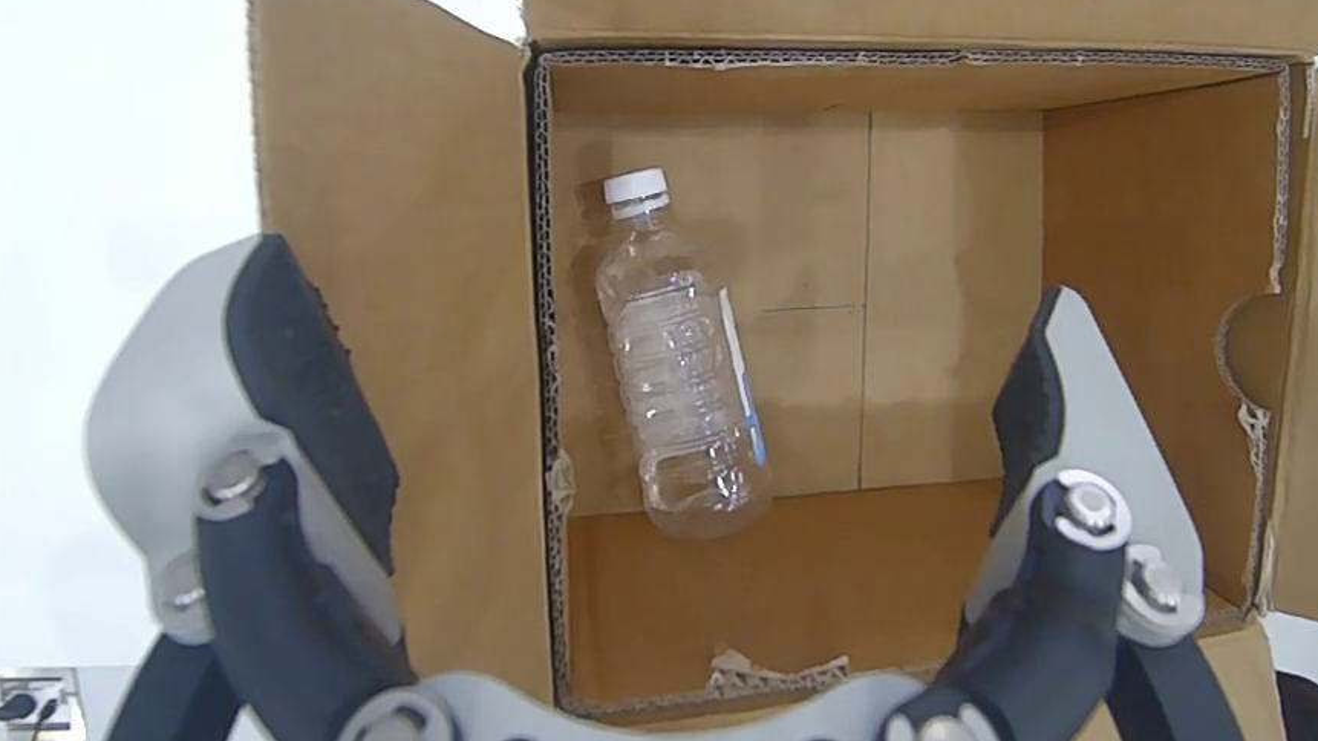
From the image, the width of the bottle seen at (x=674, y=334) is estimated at 0.064 m.
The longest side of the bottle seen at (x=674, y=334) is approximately 0.189 m.
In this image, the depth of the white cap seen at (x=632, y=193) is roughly 0.366 m.
